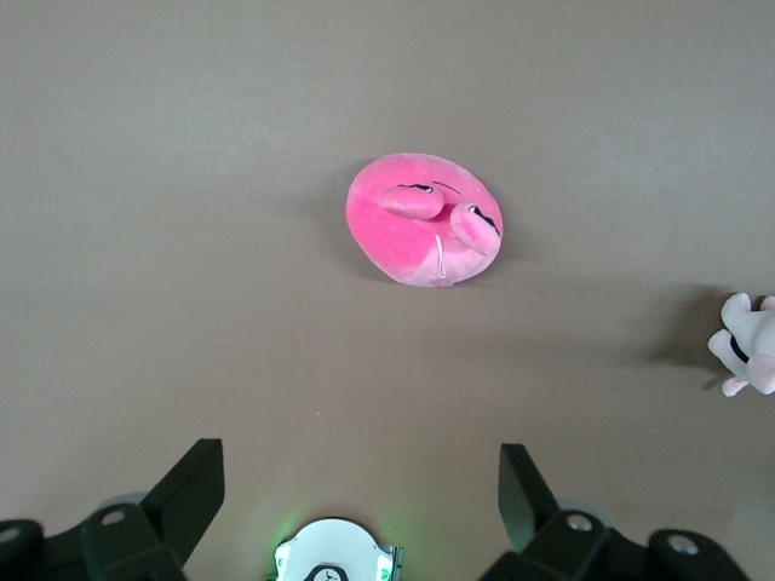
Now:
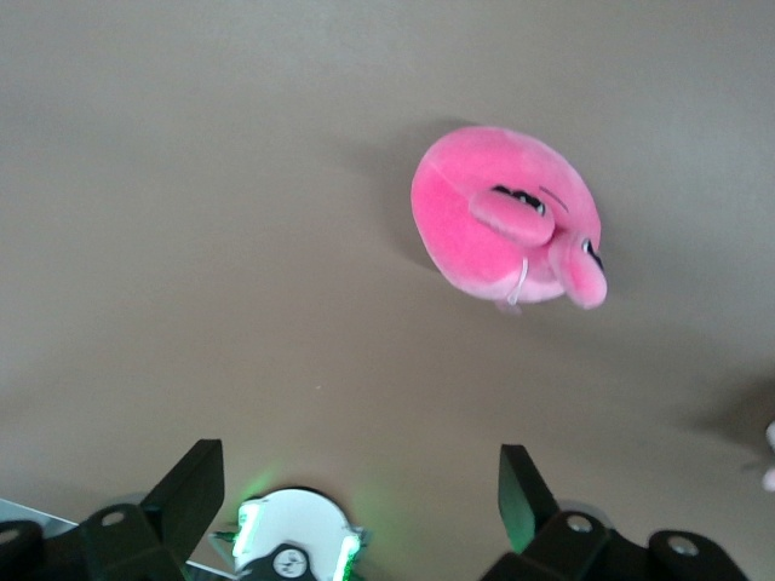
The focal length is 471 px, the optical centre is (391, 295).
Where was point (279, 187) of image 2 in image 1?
[246, 246]
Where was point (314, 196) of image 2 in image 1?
[276, 247]
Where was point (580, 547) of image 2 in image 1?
on the gripper
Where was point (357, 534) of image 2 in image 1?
[390, 554]
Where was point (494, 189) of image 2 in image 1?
[394, 187]
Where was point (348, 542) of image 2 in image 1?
[381, 561]
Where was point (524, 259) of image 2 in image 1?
[436, 236]
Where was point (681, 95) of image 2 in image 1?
[528, 98]
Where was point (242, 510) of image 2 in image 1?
[278, 554]
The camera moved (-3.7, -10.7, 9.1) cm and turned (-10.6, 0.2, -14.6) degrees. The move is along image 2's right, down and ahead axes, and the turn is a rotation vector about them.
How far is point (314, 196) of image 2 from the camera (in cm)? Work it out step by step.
Match in image 1: (276, 247)
Lens distortion: small
Corrected for the turn = (276, 247) rotated by (10.6, -0.2, 14.6) degrees = (297, 128)
Disparity in y = 128 - 196 = -68 px
Pixels from centre = 128 - 295 = -167 px
Depth = (focal length * move down - pixels from centre * move ahead) / disparity = (471 * (-10.7) - (-167) * 9.1) / (-68) = (-5039.7 - (-1519.7)) / (-68) = -3520 / (-68) = 51.8 cm
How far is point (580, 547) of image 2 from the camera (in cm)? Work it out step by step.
Match in image 1: it moves with the camera, so can't triangulate
Depth ~ 9.7 cm
